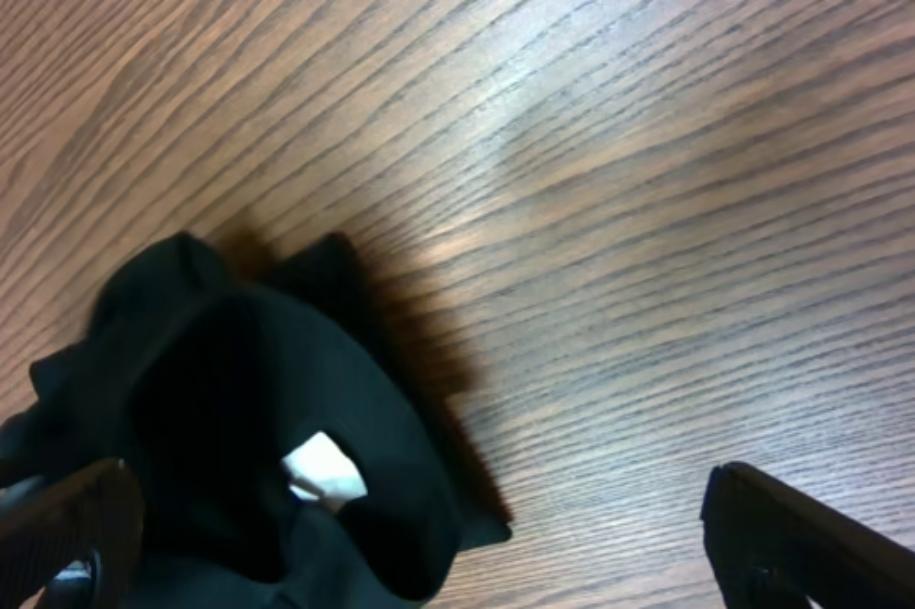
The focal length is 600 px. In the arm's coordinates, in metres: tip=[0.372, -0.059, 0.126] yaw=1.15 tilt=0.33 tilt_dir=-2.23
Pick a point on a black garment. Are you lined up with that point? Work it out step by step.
Black garment: pixel (214, 370)
Going straight down, the gripper lands at: (541, 246)
Error right in the image ≈ -0.099 m
Error up in the image ≈ -0.038 m
Image right, in the arm's axes = (cos(yaw), sin(yaw)) = (cos(1.15), sin(1.15)) = (0.408, 0.913)
Image up, in the arm's axes = (-sin(yaw), cos(yaw)) = (-0.913, 0.408)
Move = error right × image right + error up × image up = -0.099 × (0.408, 0.913) + (-0.038) × (-0.913, 0.408) = (-0.006, -0.106) m
Target = tip + move = (0.372, -0.059) + (-0.006, -0.106) = (0.366, -0.165) m
Length of the move = √((-0.006)² + (-0.106)²) = 0.106 m
Lined up (within 0.02 m)? 0.106 ≥ 0.02, so no
